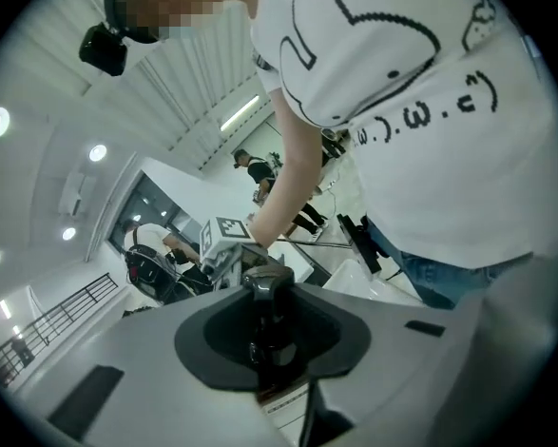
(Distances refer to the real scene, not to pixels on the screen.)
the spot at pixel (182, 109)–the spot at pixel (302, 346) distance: 2.90 metres
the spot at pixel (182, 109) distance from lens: 1.62 metres
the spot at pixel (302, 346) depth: 0.07 metres
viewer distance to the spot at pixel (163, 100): 1.17 metres
